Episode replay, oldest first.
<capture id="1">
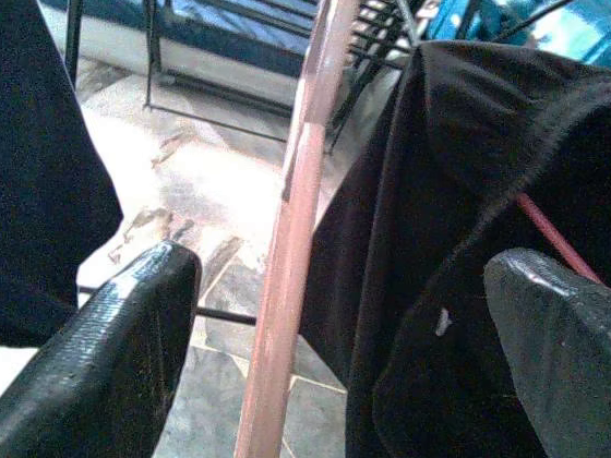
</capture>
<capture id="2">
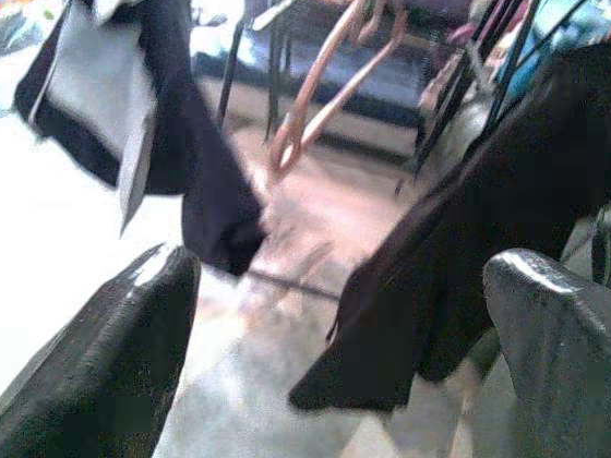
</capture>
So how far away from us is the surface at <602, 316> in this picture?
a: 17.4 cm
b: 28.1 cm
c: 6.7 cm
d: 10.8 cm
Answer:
c
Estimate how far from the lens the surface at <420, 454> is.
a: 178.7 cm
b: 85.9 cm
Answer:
b
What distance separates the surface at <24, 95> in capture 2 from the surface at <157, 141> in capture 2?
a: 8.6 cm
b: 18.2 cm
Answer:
b
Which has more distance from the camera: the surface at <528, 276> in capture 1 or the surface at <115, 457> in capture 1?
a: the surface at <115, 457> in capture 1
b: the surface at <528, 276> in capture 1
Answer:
b
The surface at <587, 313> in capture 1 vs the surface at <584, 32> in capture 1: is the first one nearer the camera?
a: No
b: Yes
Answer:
b
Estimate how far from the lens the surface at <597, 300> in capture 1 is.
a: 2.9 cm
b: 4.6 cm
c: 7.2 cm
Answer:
c
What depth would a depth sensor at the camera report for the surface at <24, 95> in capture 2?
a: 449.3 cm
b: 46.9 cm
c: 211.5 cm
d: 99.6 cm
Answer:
b
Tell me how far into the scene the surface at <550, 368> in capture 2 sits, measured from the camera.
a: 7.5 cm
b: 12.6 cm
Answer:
a
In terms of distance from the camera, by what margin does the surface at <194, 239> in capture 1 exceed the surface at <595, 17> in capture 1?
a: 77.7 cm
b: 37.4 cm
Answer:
b
